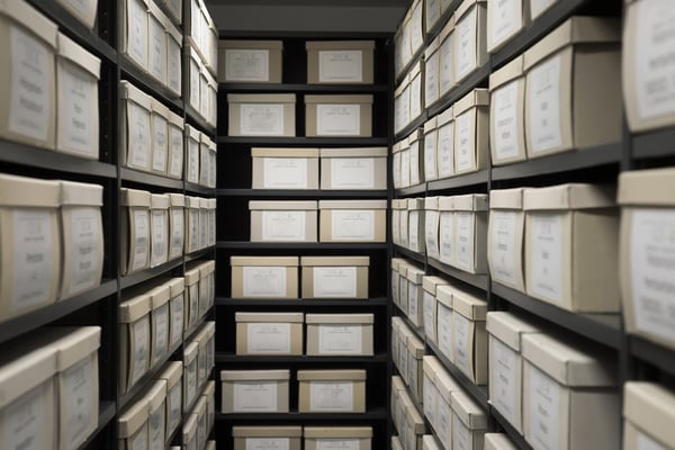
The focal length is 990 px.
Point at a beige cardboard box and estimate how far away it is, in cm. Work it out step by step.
Position in the image: (574, 87)
Opposite edges: (556, 152), (592, 17)
Apparent size = √((592 - 556)² + (152 - 17)²) = 140 px
True size ≈ 30.8 cm
Depth = focal length × true size / apparent size = 990 × 30.8 / 140 = 217.8 cm
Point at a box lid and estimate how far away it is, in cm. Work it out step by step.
Position in the image: (569, 360)
Opposite edges: (522, 344), (615, 376)
Apparent size = √((615 - 522)² + (376 - 344)²) = 98 px
True size ≈ 21.6 cm
Depth = focal length × true size / apparent size = 990 × 21.6 / 98 = 218.2 cm
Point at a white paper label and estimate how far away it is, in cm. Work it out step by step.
Position in the image: (29, 84)
Opposite edges: (20, 27), (33, 136)
Apparent size = √((33 - 20)² + (136 - 27)²) = 110 px
True size ≈ 23.5 cm
Depth = focal length × true size / apparent size = 990 × 23.5 / 110 = 211.5 cm
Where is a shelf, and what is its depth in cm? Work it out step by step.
Position in the image: (568, 318)
Opposite edges: (492, 289), (622, 338)
Apparent size = √((622 - 492)² + (338 - 289)²) = 139 px
True size ≈ 29.7 cm
Depth = focal length × true size / apparent size = 990 × 29.7 / 139 = 211.5 cm
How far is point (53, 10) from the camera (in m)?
2.283
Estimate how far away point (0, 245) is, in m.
1.979
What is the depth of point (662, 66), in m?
1.759
